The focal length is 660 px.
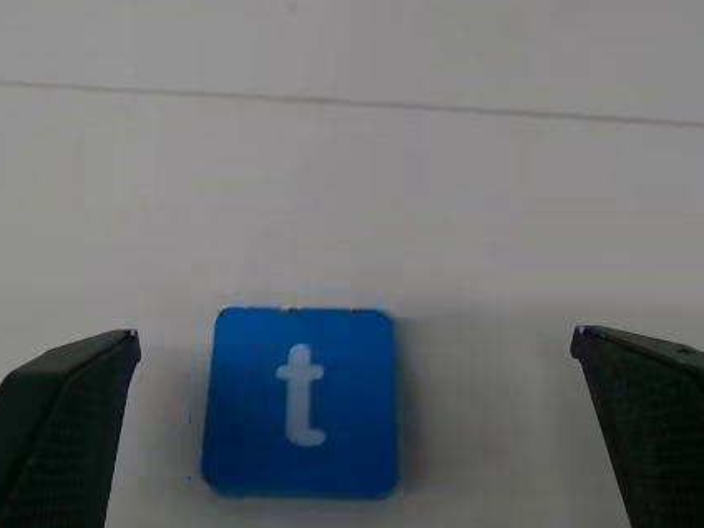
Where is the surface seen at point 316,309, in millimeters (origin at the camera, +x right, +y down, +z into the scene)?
(-6, 8, 113)

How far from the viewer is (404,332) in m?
0.120

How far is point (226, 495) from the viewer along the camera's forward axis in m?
0.095

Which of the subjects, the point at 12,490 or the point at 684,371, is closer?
the point at 12,490

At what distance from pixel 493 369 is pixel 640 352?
0.031 m

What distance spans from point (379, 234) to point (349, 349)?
32 mm

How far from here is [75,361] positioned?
3.01 inches

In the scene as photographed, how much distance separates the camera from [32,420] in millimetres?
64

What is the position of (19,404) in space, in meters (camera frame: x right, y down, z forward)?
(-0.035, 0.015, 0.065)

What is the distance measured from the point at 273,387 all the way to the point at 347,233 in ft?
0.134

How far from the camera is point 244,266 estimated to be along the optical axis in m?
0.127

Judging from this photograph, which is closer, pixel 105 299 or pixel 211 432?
pixel 211 432

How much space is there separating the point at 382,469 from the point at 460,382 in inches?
0.93

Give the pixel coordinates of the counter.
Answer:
(298, 158)

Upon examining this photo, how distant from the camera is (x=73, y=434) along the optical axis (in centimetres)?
7.1

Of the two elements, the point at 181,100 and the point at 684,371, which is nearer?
the point at 684,371

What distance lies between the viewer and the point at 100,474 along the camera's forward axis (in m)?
0.080

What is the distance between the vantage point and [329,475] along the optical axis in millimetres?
97
